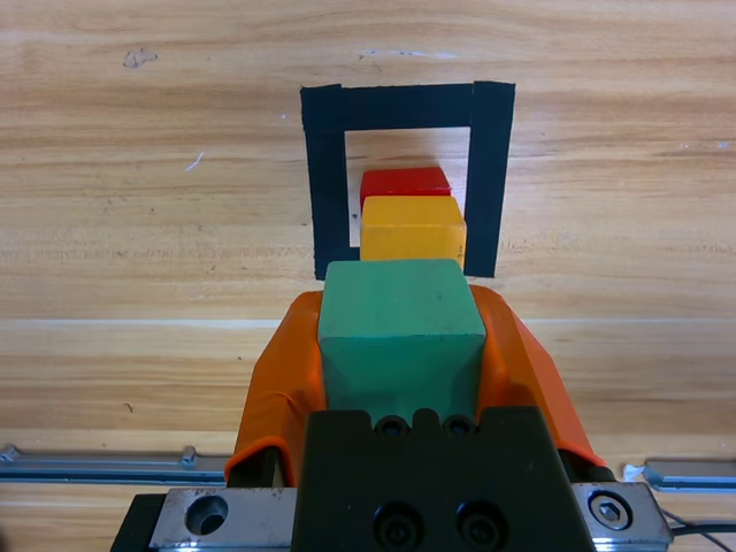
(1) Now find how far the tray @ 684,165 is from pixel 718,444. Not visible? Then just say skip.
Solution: skip
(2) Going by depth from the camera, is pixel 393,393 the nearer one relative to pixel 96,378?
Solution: yes
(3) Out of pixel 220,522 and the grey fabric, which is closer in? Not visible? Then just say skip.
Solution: skip
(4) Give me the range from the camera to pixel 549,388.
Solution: 9.7 centimeters
